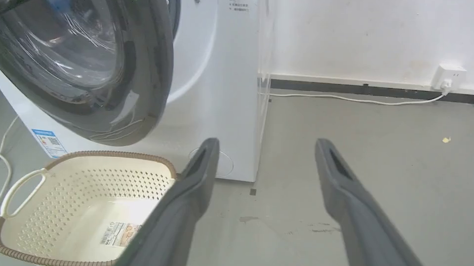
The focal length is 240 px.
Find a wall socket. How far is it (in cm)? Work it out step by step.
Pixel: (453, 72)
Edges: (434, 76), (465, 79)
Span in pixels = sqrt((465 - 434)**2 + (79 - 76)**2) = 31 px
Actual span ~ 11.5 cm
Distance = focal length * actual span / span in pixels = 240 * 11.5 / 31 = 89.0 cm
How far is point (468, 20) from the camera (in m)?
0.81
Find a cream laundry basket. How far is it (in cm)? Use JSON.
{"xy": [69, 230], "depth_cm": 54.3}
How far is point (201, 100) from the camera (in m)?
0.48
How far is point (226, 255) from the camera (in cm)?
52.7
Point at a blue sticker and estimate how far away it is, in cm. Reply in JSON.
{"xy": [47, 137], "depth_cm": 62.4}
